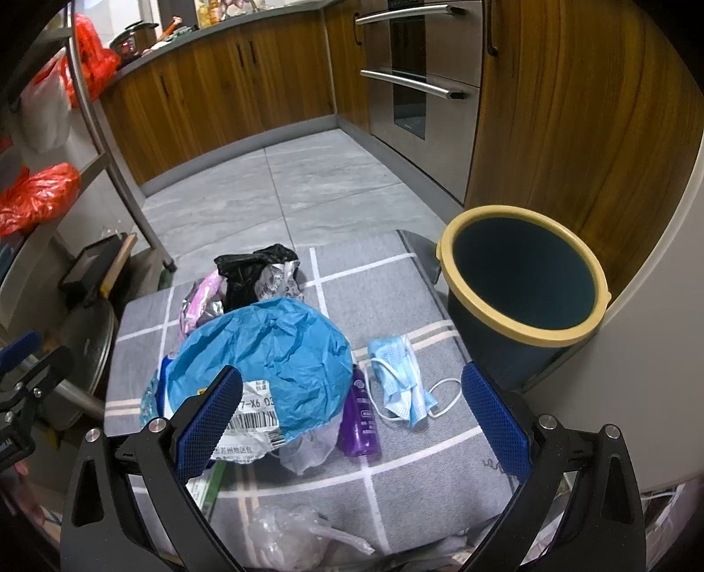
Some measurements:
[request] Say which is nearer to the lens: the surface at 436,509 or the surface at 546,343.
[reply] the surface at 436,509
[request] Which sits in front relative to the camera, the surface at 438,459 or the surface at 234,90?
[reply] the surface at 438,459
[request] Estimate the camera's range to the surface at 237,130. Report lengths in cm.
[reply] 114.8 cm
[request] For the log: distance between the surface at 562,205 and the surface at 436,509 in cm?
[reply] 47.0 cm
[request] distance the surface at 438,459 and the surface at 207,435
Report lengths in cm.
[reply] 22.0 cm
[request] What's the straight distance from the surface at 546,343 over to the surface at 237,130 in cm?
[reply] 152.2 cm
